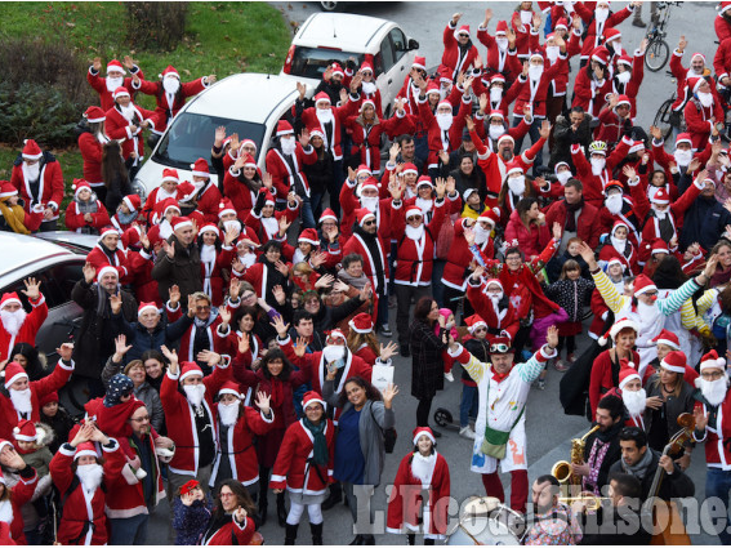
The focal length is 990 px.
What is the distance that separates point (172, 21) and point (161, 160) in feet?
24.8

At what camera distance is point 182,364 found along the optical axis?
8.85 m

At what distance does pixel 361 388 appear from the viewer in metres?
8.17

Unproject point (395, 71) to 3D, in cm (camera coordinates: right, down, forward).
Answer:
(49, -332, 1623)

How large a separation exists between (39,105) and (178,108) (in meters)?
2.66

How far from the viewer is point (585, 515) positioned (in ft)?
23.2

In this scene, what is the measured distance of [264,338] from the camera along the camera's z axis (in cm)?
951

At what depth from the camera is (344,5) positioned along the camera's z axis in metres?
21.3

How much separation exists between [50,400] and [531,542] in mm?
4183

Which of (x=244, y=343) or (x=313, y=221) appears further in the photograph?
(x=313, y=221)

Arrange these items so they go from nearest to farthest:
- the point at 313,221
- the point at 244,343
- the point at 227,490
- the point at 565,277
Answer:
1. the point at 227,490
2. the point at 244,343
3. the point at 565,277
4. the point at 313,221

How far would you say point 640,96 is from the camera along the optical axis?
17.8 m

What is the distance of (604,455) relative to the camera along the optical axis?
7914 millimetres

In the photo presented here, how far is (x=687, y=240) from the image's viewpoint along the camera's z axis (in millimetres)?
12029

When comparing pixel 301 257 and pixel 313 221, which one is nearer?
pixel 301 257

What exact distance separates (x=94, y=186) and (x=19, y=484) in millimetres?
6025

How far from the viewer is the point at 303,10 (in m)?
22.0

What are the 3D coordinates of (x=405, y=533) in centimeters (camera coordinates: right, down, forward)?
(33, 215, 823)

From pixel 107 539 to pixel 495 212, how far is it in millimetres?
6013

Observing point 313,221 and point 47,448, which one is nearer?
point 47,448

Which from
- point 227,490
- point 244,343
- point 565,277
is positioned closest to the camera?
point 227,490

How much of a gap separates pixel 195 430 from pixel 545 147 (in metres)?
9.67

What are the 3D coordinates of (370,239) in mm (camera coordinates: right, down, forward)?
(56, -376, 10703)
